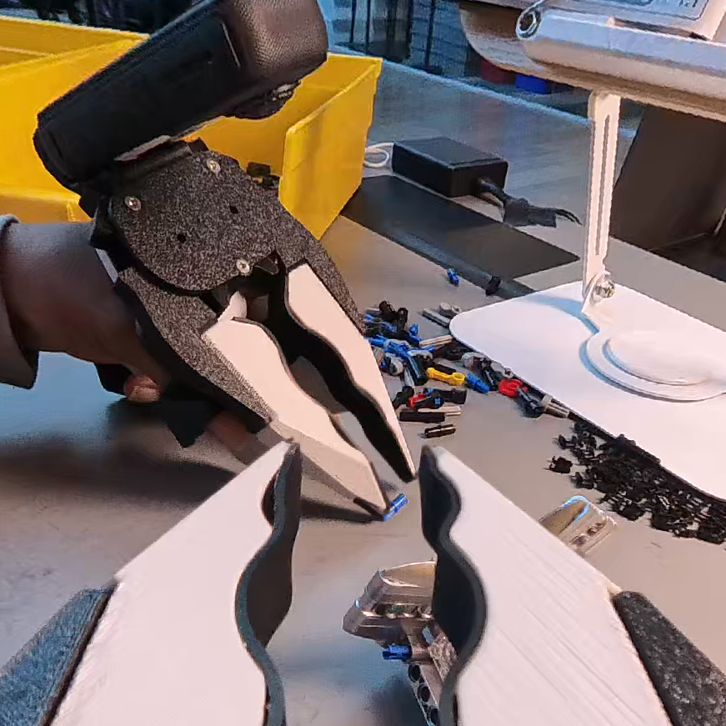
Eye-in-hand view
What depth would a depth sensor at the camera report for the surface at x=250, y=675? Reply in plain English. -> Approximately 7.4 centimeters.
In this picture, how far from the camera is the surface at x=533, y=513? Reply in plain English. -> That's 29.6 centimeters.
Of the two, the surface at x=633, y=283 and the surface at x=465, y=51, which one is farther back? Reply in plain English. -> The surface at x=465, y=51 sits farther back.
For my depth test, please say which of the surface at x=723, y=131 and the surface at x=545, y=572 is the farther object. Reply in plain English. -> I'd go with the surface at x=723, y=131.
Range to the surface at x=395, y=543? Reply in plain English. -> The camera is 27.5 centimeters from the surface at x=395, y=543.
